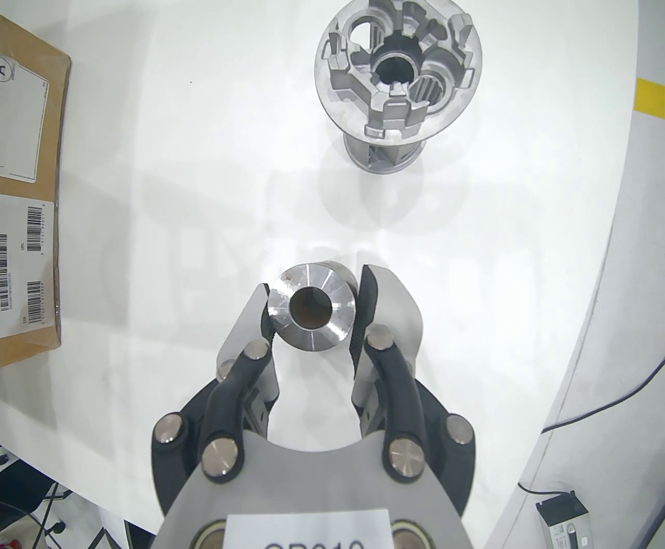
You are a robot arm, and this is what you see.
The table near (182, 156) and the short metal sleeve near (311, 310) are 0.135 meters apart.
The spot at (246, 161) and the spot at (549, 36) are 0.185 meters apart.
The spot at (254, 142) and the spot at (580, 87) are 0.185 meters apart.
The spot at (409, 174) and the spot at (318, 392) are 0.146 meters apart.
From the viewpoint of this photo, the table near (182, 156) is 0.157 meters away.
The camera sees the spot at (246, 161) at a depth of 0.152 meters.
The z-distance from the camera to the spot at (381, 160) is 0.128 meters.
